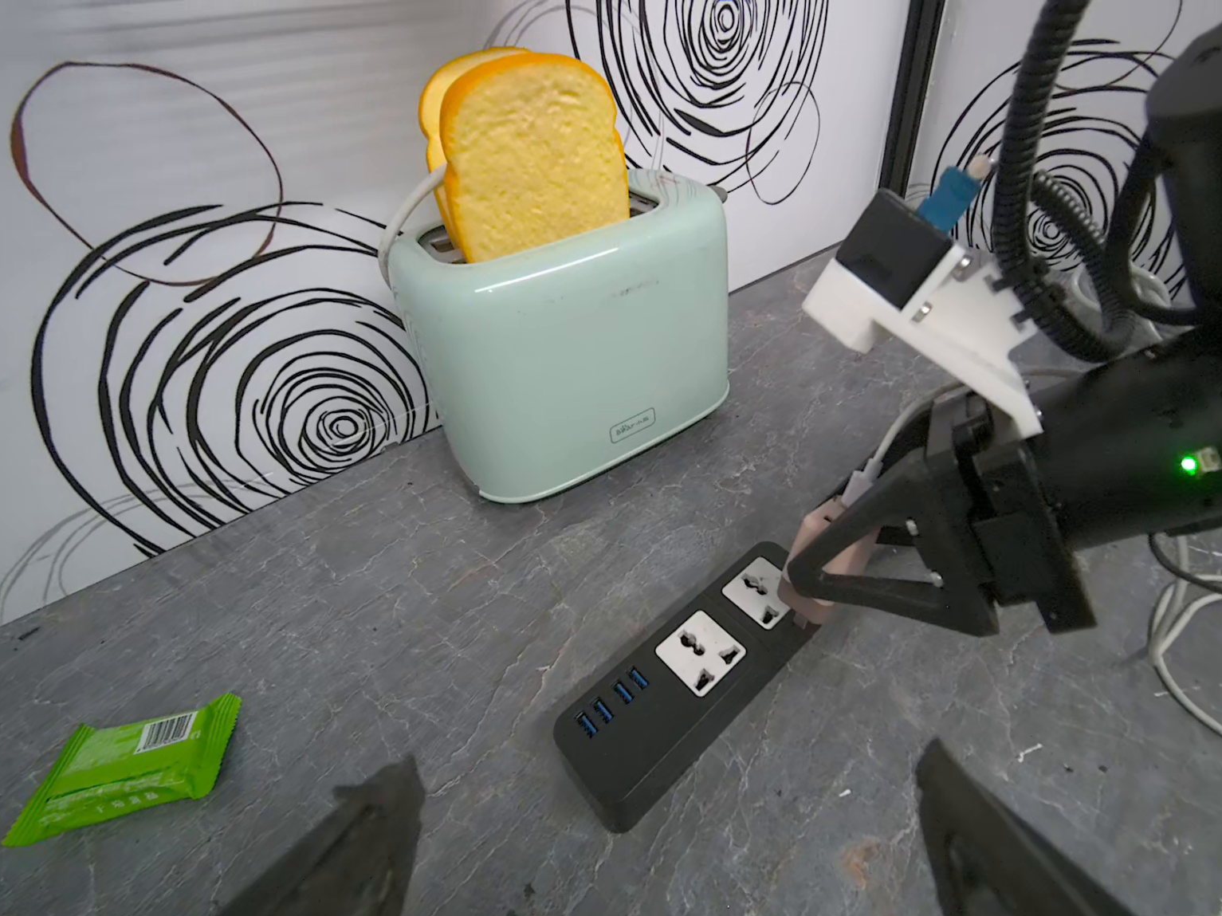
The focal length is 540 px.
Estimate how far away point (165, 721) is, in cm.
27.7
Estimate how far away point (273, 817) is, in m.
0.26
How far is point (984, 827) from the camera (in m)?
0.07
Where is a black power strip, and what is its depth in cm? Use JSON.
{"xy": [671, 692], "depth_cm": 25.6}
